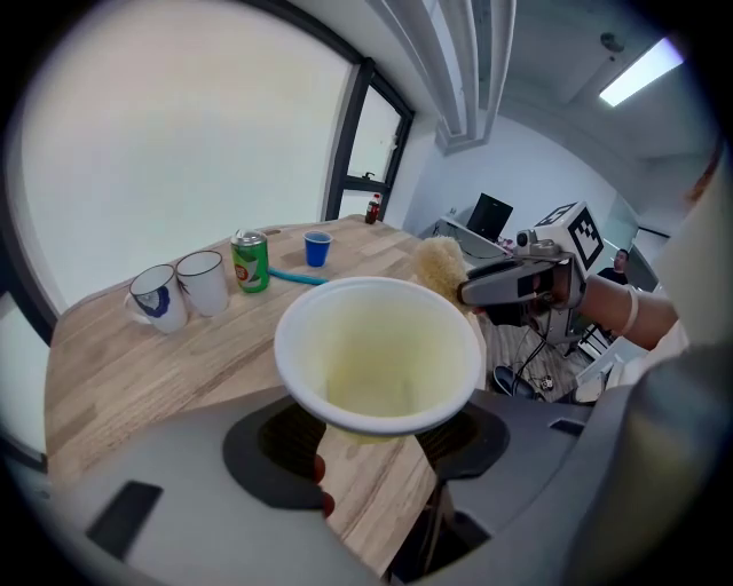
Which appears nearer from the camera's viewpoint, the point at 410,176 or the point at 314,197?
the point at 314,197

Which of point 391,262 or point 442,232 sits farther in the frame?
point 442,232

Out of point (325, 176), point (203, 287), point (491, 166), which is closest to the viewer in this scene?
point (203, 287)

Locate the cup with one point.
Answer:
(377, 355)

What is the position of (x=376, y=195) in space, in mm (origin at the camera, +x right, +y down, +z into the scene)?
(60, -535, 844)

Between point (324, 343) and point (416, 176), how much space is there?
2.12 meters

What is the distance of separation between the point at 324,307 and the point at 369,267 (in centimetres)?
44.7

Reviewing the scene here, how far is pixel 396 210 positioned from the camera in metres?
1.89

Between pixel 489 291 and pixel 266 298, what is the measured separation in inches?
13.98

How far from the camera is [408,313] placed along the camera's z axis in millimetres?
80

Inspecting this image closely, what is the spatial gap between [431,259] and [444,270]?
1.8 centimetres

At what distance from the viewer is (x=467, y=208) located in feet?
7.39

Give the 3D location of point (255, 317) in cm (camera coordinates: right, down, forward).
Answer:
(-18.9, 3.9, 27.2)

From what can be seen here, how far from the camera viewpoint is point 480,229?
186.4cm

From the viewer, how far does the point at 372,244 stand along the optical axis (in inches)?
26.48

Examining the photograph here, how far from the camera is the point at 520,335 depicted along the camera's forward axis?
1566 mm

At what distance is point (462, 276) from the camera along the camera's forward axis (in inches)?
6.24

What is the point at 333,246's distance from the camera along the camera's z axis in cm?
56.6
